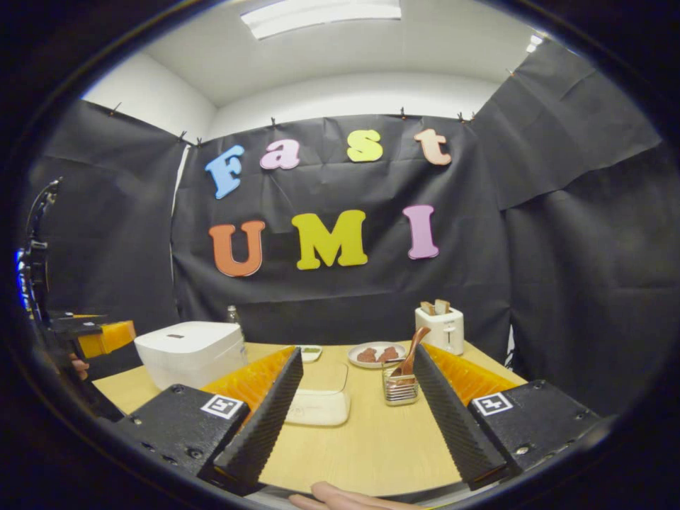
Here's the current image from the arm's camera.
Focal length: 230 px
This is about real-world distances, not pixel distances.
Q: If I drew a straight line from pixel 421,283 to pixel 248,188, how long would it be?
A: Roughly 1062 millimetres
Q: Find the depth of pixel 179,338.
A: Roughly 446 millimetres
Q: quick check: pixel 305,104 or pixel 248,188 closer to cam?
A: Pixel 248,188
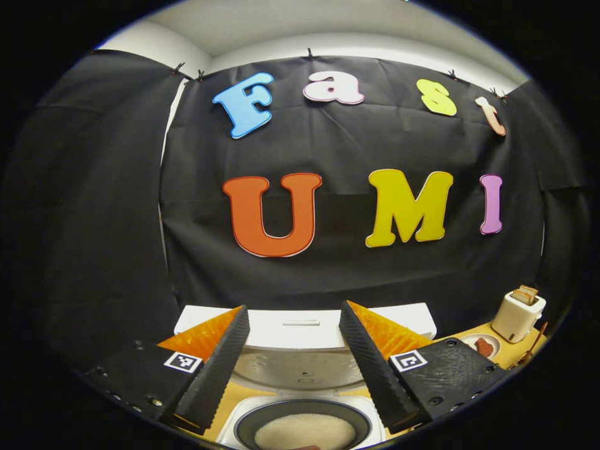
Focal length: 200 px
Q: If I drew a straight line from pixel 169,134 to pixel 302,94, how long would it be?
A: Roughly 543 millimetres
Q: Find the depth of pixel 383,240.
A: Roughly 605 millimetres
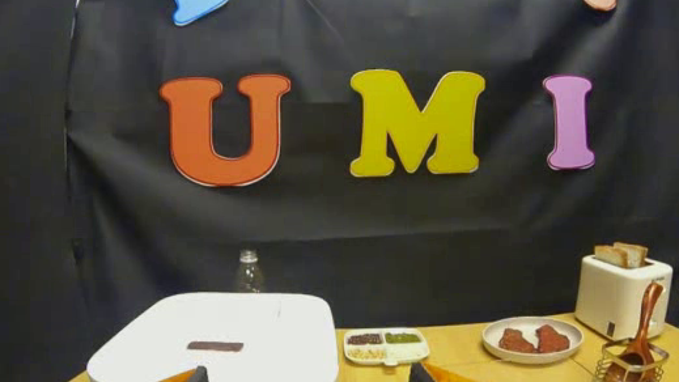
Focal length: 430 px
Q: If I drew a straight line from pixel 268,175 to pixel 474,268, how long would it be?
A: Roughly 569 millimetres
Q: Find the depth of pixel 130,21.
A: Roughly 900 millimetres
